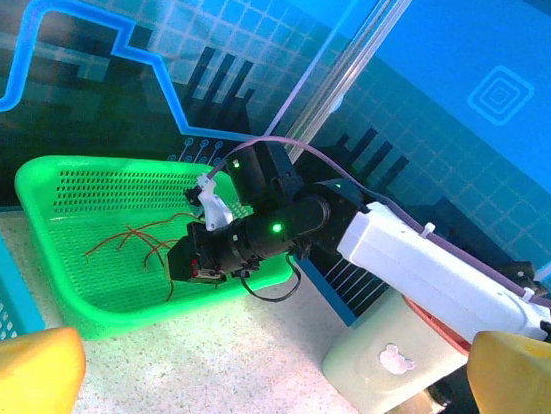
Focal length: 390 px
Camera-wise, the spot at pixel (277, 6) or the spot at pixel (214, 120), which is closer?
The nearer one is the spot at pixel (277, 6).
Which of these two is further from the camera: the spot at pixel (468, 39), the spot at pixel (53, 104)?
Farther: the spot at pixel (468, 39)
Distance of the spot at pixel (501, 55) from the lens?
It's 63 cm away.
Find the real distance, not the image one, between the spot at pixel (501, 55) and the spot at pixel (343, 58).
Estimated: 27 cm.
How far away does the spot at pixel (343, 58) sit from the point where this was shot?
Looks like 77 cm.
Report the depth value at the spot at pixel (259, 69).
It's about 66 cm away.
